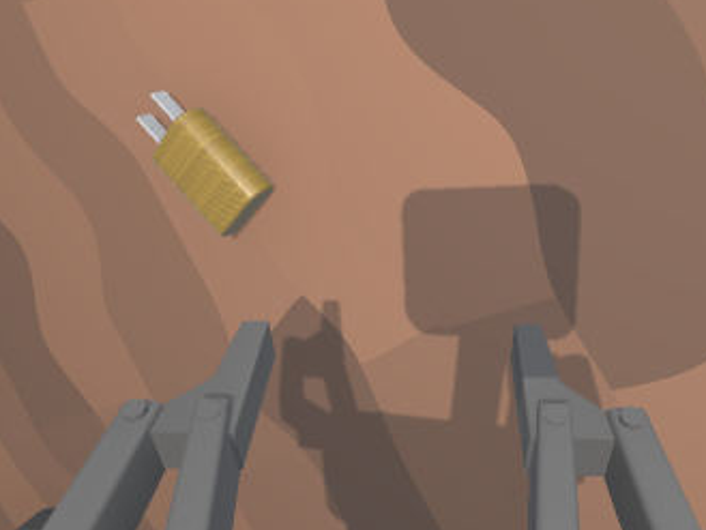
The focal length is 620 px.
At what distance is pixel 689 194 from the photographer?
167 mm

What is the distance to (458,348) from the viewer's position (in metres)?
0.23

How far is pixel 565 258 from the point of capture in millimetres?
193

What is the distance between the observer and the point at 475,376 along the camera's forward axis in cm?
22.7

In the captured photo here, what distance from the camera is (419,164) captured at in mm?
205

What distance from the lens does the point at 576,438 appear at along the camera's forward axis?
0.12 m

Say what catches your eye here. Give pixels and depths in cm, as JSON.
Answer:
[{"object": "charger", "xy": [207, 166], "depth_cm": 22.9}]

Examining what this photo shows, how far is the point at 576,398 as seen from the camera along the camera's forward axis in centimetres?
12.8
